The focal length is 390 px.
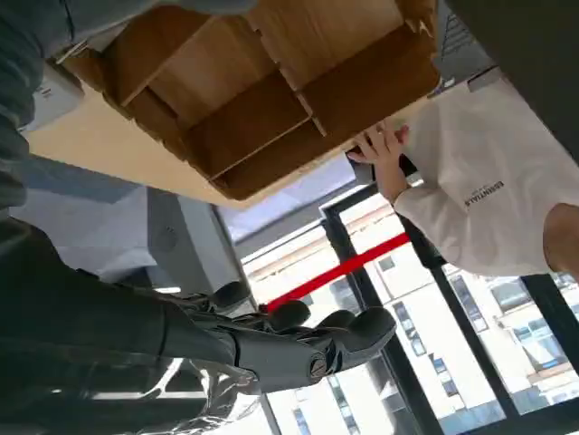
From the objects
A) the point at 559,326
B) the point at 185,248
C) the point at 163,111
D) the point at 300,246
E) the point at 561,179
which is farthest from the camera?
the point at 300,246

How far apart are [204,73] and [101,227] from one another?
2270 mm

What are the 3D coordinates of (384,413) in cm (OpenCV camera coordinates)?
(87.8, 182.6, 360.5)

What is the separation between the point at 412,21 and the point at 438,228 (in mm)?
750

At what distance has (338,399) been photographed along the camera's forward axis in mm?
3772

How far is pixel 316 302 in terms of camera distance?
12.811 ft

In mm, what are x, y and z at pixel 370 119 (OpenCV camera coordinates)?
(63, -76, 303)

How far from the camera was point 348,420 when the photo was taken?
372.4cm

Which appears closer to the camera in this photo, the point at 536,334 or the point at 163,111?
the point at 163,111

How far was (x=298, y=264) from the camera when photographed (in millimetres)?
4015

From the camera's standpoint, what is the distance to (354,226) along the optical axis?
377.6 centimetres

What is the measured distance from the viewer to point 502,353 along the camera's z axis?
3.150 m

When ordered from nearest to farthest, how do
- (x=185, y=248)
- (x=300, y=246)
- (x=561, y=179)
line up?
1. (x=561, y=179)
2. (x=185, y=248)
3. (x=300, y=246)

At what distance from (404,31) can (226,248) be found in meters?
1.477

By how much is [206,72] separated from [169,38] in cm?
6.5

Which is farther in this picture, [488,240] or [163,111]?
[488,240]

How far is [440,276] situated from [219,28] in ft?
11.327

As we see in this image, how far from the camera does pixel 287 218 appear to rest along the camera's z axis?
12.412 feet

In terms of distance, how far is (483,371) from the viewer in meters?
3.182

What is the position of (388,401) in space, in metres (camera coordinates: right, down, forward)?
(0.917, 1.701, 3.594)

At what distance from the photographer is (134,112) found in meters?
0.264

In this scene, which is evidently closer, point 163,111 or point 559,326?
point 163,111

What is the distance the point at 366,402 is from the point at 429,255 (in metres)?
2.918
